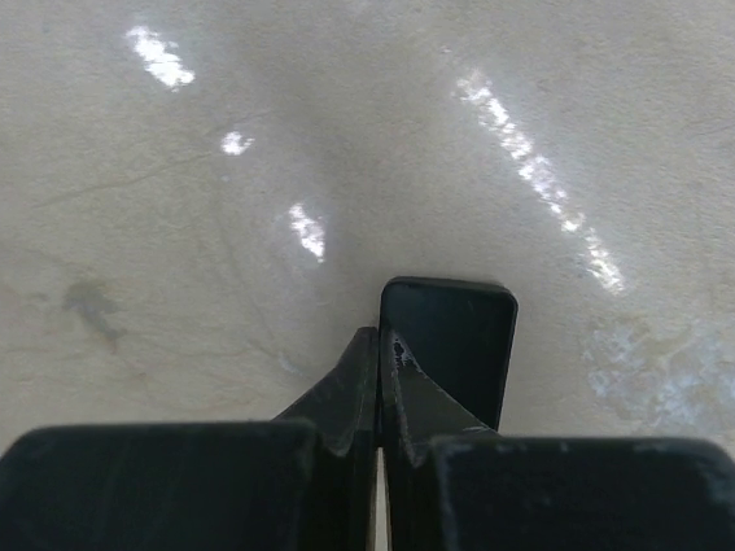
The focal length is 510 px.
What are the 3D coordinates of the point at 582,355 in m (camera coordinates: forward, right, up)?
(0.153, 0.066, -0.025)

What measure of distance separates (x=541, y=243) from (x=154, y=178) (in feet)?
0.362

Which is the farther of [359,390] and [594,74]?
[594,74]

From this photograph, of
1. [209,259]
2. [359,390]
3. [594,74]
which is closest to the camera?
[359,390]

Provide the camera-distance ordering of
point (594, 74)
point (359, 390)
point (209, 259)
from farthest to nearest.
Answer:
point (209, 259), point (594, 74), point (359, 390)

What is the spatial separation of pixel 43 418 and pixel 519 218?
6.52 inches

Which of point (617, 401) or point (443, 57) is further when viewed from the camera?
point (617, 401)

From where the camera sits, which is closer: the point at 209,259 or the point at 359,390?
the point at 359,390

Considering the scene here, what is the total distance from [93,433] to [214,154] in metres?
0.118

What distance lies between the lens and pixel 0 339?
0.534ft

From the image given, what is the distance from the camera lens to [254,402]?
16.5 cm

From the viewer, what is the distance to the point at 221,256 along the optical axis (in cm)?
15.0

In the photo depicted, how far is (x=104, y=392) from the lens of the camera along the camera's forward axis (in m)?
0.167

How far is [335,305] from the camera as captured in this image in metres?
0.153

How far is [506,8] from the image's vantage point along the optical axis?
126 mm

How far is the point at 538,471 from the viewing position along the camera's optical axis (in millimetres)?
32

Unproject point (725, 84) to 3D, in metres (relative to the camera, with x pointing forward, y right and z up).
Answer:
(0.128, 0.093, 0.049)

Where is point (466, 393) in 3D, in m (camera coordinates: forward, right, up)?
(0.149, 0.029, -0.035)

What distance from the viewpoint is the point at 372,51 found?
0.430ft

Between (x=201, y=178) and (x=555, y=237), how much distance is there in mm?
101

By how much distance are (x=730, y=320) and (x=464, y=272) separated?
0.081m

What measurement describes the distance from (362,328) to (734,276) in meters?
0.109

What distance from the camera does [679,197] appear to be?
0.137 m
